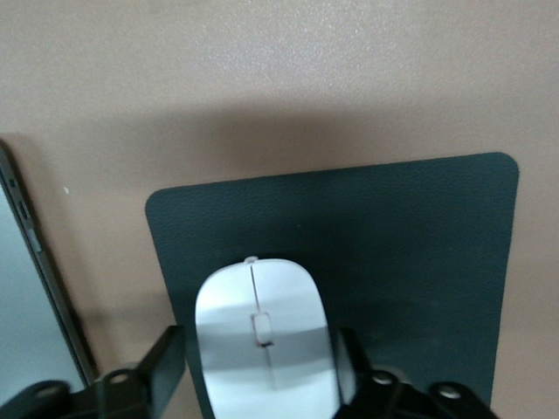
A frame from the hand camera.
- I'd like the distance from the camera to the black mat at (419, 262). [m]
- The depth is 0.158 meters.
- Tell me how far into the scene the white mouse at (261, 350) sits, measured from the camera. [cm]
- Roughly 14.7 centimeters.
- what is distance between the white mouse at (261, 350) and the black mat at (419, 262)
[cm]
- About 8.3 centimeters apart.
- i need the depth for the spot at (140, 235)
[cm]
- It's 15.6 centimeters away.
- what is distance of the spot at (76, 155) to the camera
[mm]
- Looks like 143 millimeters.
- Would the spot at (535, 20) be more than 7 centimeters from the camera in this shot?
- Yes
